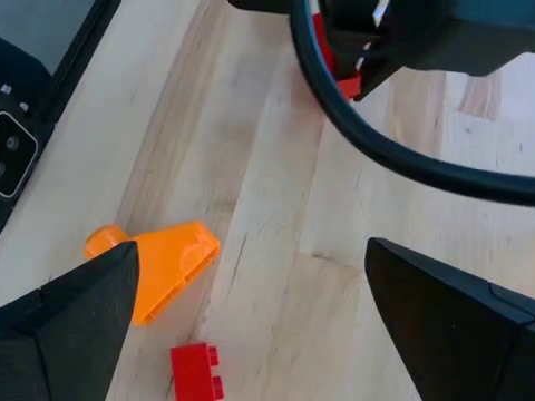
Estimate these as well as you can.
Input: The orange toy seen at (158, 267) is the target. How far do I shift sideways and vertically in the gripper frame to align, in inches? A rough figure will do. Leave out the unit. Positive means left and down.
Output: (2, 2)
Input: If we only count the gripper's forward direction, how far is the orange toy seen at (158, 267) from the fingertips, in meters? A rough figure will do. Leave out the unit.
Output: 0.08
